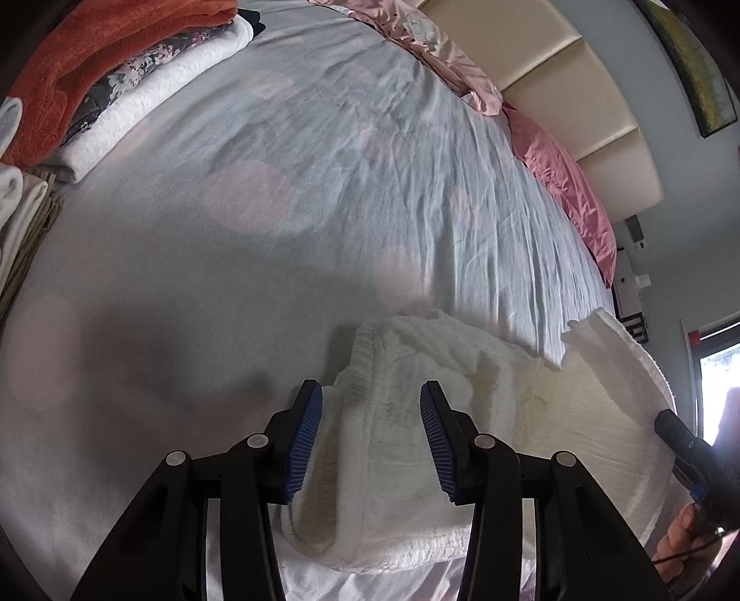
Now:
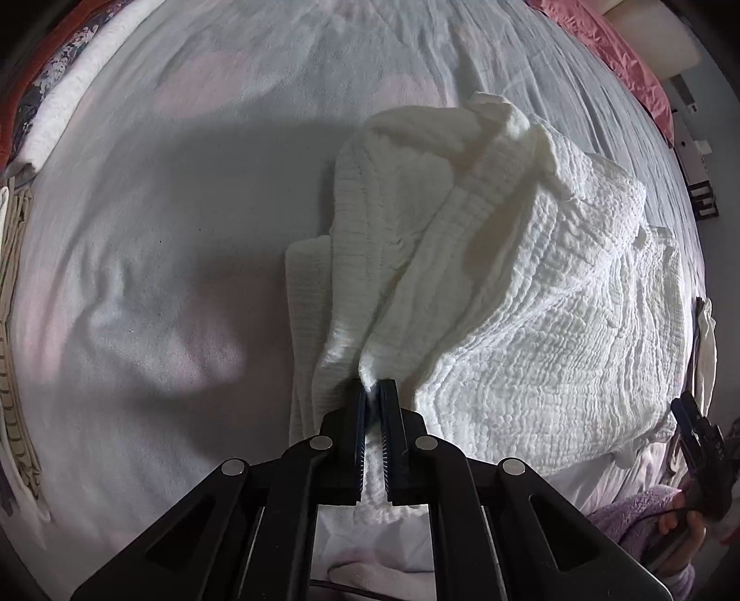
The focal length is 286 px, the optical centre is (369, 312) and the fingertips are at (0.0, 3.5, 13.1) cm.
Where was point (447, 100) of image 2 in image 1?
[425, 273]
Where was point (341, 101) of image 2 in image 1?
[351, 265]
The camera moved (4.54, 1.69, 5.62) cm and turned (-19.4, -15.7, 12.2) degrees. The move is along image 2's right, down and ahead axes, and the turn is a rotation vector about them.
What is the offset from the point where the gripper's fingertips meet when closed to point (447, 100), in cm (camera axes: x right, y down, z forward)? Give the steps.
Same point in image 1: (425, 273)
Lens distortion: too large to triangulate
Depth by eye ≈ 15.7 cm
Right of the camera ≈ 5.5 cm
Down from the camera ≈ -15.1 cm
Offset = (right, down, depth) - fingertips = (5.5, -15.1, 15.7) - (0.0, 3.5, 13.1) = (5.5, -18.6, 2.6) cm
Between the fingers? no
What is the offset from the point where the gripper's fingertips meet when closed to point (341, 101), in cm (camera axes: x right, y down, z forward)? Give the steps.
Same point in image 1: (351, 265)
Lens distortion: too large to triangulate
Depth by eye ≈ 13.7 cm
Right of the camera ≈ -1.7 cm
Down from the camera ≈ -12.7 cm
Offset = (right, down, depth) - fingertips = (-1.7, -12.7, 13.7) - (0.0, 3.5, 13.1) = (-1.7, -16.2, 0.6) cm
Between the fingers? no
